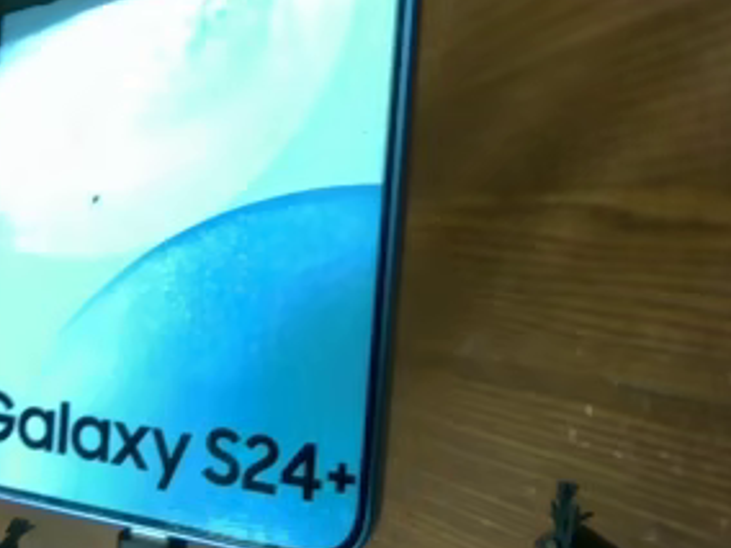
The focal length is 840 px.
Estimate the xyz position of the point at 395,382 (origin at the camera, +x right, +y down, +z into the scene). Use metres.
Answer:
(0.013, 0.050, 0.395)

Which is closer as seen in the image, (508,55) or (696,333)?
(696,333)

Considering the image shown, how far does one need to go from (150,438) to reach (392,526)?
25.6 centimetres

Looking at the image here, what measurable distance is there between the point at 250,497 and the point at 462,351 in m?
0.247

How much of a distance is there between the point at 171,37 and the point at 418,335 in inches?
10.78

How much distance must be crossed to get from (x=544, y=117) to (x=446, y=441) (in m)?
0.146

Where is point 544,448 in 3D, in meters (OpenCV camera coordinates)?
(0.066, 0.066, 0.325)

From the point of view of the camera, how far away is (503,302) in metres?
0.359

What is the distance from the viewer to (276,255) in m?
0.129

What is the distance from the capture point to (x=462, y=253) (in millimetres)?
385

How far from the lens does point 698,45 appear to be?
32.2 centimetres

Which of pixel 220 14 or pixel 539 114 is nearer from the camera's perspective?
pixel 220 14

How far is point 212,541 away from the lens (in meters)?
0.132

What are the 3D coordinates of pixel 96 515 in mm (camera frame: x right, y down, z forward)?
(-45, 41, 137)

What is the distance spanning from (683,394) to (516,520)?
0.081 metres

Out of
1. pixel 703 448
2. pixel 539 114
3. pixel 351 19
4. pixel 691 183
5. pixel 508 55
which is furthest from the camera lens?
pixel 508 55

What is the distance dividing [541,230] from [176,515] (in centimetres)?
25.0

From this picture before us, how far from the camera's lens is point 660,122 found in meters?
0.325

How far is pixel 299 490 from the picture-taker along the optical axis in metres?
0.128

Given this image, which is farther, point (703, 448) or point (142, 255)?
point (703, 448)

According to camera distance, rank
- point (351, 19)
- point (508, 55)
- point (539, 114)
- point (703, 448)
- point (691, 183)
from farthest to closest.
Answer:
point (508, 55), point (539, 114), point (691, 183), point (703, 448), point (351, 19)

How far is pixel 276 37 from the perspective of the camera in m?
0.128

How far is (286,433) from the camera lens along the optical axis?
12.8cm
